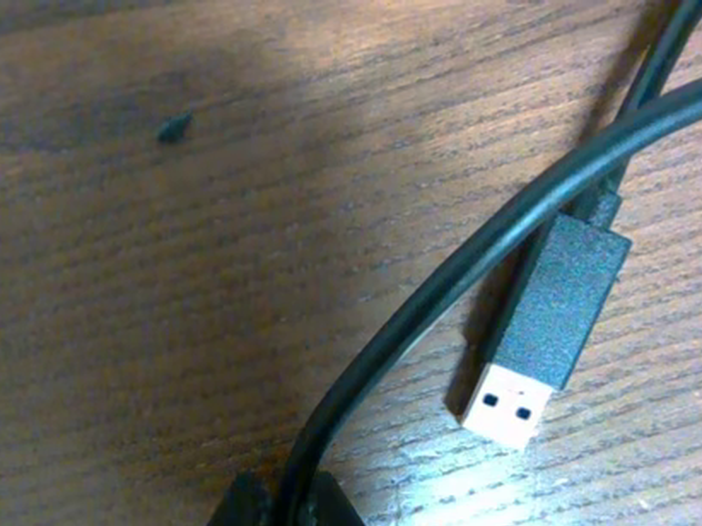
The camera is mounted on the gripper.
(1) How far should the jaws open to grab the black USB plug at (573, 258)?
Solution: 1.4 cm, roughly.
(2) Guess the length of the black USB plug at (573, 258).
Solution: It's 3.9 cm long.
